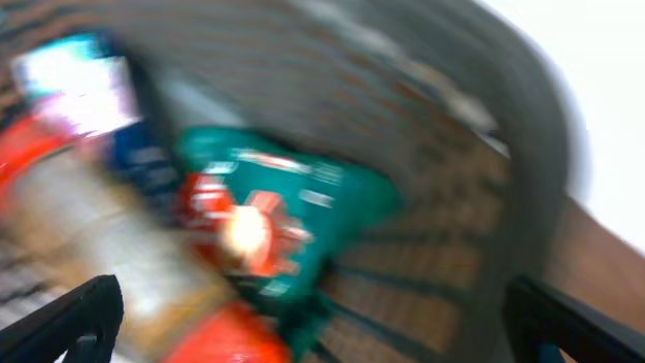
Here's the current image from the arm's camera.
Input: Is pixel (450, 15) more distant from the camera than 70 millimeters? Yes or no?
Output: yes
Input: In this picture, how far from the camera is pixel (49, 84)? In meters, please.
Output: It's roughly 0.297 meters from the lens.
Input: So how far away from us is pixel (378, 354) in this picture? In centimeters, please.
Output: Roughly 19.9 centimeters from the viewpoint.
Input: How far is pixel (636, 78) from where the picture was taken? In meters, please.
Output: It's 0.322 meters away.
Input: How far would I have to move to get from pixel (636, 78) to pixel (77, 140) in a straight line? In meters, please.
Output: approx 0.522 meters
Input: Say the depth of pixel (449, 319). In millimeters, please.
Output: The camera is 169 millimeters from pixel (449, 319).
